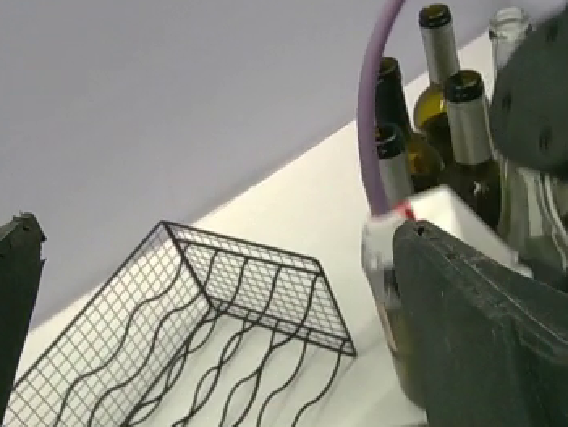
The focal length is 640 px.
Can you see whether the spot at <63, 162> or the spot at <290, 424> is farther from the camera?
A: the spot at <290, 424>
B: the spot at <63, 162>
B
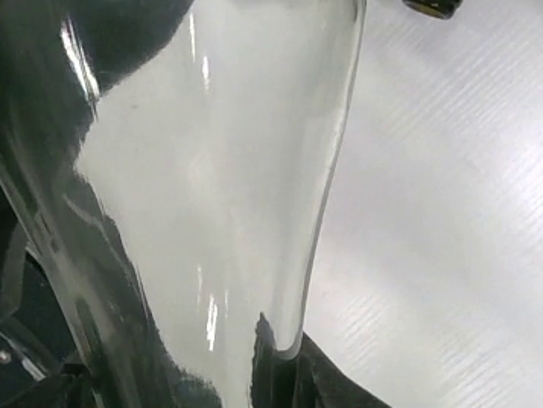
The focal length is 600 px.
Can you see whether the spot at <463, 282> or the spot at <85, 384> is farther from the camera?
A: the spot at <85, 384>
B: the spot at <463, 282>
B
